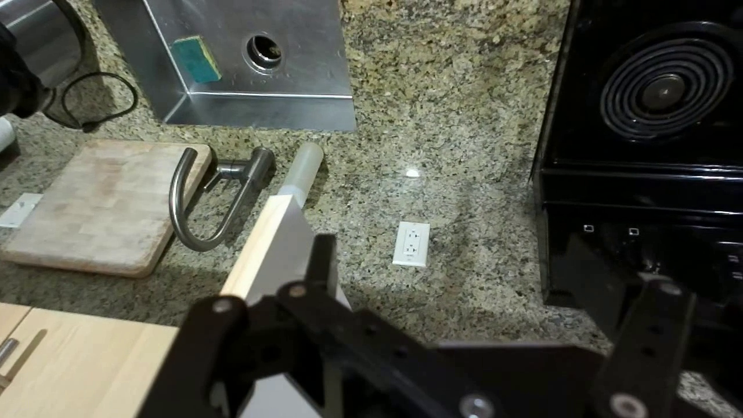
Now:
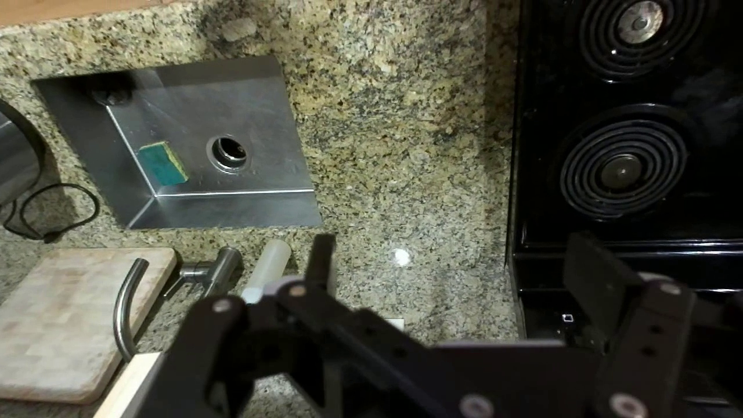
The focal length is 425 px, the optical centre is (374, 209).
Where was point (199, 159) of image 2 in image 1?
[233, 58]
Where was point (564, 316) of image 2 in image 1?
[585, 226]
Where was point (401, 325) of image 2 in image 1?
[427, 230]
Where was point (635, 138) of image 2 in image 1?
[685, 58]
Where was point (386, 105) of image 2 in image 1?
[436, 8]
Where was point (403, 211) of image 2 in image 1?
[438, 121]
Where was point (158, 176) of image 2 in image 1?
[192, 73]
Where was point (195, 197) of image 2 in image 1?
[228, 97]
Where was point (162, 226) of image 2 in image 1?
[198, 123]
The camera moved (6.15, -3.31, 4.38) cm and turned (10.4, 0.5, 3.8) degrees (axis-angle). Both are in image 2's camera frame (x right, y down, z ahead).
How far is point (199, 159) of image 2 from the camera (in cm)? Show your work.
Same point in image 1: (233, 58)
Lens distortion: small
Without the rotation = (233, 58) rotated by (-10.4, -0.5, -3.8) degrees = (228, 149)
Shift in x = 228 - 199 = 29 px
Pixels from centre = 228 - 374 = -146 px
Depth = (focal length · move right - pixels from centre · move ahead) / shift = (425 · 6.15 - (-146) · 4.38) / 29 = (2613.75 - (-639.48)) / 29 = 3253.23 / 29 = 112.2 cm
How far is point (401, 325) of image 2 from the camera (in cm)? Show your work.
Same point in image 1: (427, 230)
Lens distortion: small
Without the rotation = (427, 230) rotated by (-10.4, -0.5, -3.8) degrees = (428, 305)
Shift in x = 428 - 401 = 27 px
Pixels from centre = 428 - 374 = 54 px
Depth = (focal length · move right - pixels from centre · move ahead) / shift = (425 · 6.15 - 54 · 4.38) / 27 = (2613.75 - 236.52) / 27 = 2377.23 / 27 = 88.0 cm
